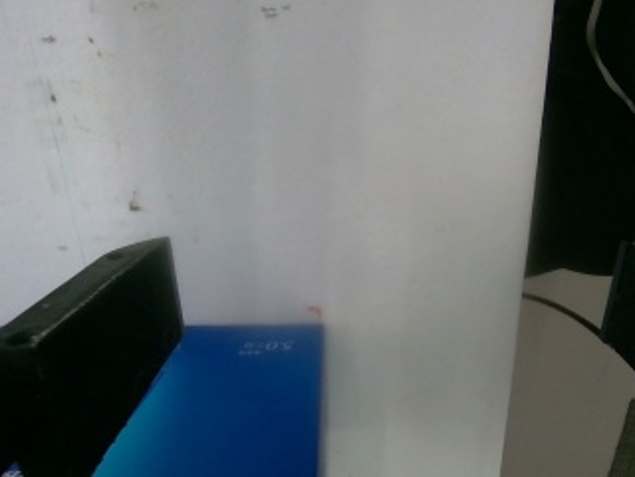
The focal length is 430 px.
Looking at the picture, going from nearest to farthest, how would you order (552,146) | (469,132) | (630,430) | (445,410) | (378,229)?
1. (469,132)
2. (378,229)
3. (445,410)
4. (552,146)
5. (630,430)

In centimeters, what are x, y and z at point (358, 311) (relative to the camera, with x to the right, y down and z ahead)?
(2.9, 5.1, 30.0)

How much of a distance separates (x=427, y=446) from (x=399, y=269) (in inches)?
6.12

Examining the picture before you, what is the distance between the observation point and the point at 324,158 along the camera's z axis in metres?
0.267

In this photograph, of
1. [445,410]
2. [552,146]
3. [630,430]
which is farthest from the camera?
[630,430]

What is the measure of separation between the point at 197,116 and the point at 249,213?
0.216 feet

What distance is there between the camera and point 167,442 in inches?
8.13

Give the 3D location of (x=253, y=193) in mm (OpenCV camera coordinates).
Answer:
(-40, -28, 276)

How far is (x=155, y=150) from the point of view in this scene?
10.62 inches

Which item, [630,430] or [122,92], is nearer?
[122,92]

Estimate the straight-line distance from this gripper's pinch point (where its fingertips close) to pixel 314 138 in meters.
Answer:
0.167

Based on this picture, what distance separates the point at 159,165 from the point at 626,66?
1.143 ft

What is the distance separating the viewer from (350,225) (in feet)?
0.921

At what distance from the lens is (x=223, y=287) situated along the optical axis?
297 mm

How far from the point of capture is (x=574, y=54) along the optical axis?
0.340 metres

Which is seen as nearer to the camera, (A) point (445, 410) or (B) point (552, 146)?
(A) point (445, 410)

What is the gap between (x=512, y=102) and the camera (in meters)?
0.253

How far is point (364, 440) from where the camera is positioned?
336 millimetres

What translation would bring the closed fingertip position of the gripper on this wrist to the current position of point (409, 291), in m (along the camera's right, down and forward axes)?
(0.046, 0.029, 0.181)

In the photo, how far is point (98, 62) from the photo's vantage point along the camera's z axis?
0.255 m

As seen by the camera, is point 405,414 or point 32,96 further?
point 405,414

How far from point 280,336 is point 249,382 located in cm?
4.8

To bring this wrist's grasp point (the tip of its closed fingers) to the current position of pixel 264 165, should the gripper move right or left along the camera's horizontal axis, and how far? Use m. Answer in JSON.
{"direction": "left", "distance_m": 0.050}

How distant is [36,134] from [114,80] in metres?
0.059

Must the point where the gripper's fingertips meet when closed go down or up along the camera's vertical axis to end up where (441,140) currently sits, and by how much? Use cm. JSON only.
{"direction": "up", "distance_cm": 6.8}

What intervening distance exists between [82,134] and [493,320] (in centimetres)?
29.5

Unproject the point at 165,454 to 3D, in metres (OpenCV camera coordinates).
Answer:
(-0.068, 0.098, 0.199)
